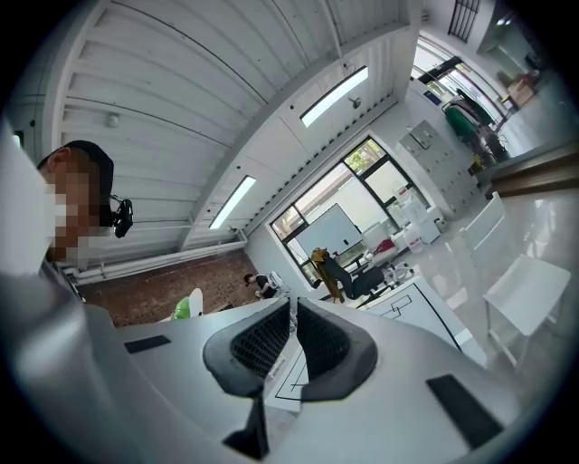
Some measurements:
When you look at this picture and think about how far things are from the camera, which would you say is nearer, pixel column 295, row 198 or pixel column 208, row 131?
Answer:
pixel column 208, row 131
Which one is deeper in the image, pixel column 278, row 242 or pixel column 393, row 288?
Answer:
pixel column 278, row 242
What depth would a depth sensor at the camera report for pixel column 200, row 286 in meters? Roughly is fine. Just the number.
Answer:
2.5
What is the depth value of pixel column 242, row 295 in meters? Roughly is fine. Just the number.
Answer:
3.1
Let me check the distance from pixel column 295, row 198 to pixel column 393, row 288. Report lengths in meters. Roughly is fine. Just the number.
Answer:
2.9
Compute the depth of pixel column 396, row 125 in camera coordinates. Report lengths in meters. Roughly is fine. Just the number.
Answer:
2.1
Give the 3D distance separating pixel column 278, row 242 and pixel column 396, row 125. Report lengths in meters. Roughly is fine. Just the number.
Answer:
4.1
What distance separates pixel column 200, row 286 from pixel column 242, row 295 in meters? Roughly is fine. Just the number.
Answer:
1.1
